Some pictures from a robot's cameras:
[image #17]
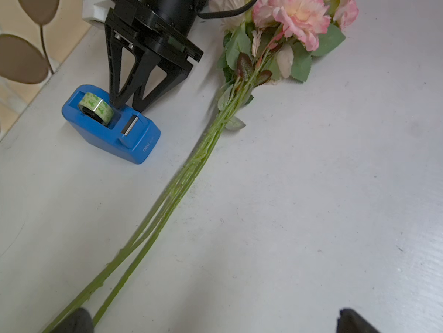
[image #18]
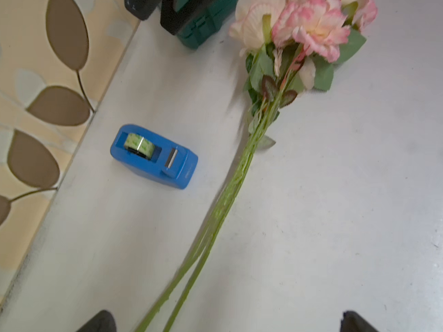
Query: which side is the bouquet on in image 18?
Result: Right.
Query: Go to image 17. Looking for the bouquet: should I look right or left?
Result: Right.
